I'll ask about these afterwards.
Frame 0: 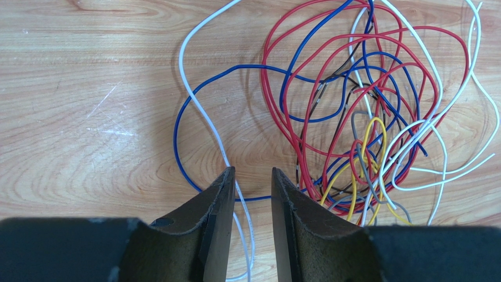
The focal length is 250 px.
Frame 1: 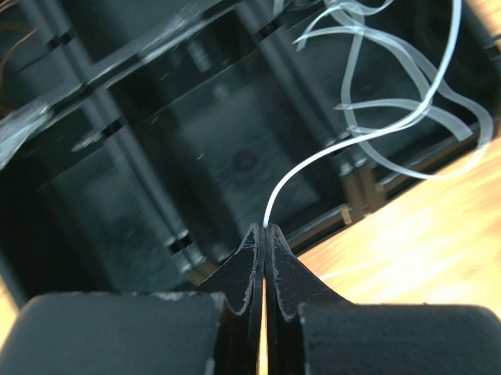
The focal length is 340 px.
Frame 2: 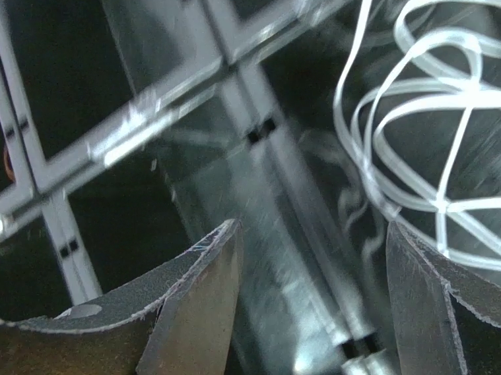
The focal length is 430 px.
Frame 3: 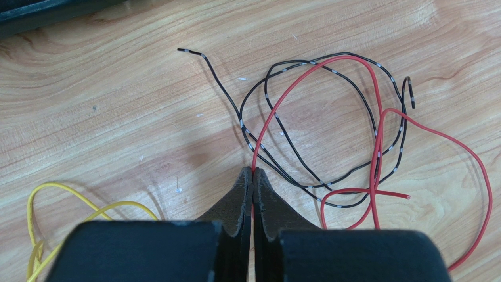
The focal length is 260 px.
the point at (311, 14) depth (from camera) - 16 cm
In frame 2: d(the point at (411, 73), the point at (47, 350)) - 20 cm
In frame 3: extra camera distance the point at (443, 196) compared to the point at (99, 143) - 3 cm
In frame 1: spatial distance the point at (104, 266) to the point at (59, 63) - 17 cm
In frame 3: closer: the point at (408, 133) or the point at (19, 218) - the point at (19, 218)
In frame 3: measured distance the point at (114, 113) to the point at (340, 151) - 14 cm
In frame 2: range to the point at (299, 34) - 15 cm
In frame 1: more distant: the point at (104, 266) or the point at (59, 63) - the point at (104, 266)
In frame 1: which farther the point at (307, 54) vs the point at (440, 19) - the point at (307, 54)
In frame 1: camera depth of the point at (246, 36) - 24 cm
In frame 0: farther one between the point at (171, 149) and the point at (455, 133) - the point at (455, 133)
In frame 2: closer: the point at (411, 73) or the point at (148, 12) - the point at (411, 73)
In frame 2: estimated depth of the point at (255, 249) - 26 cm
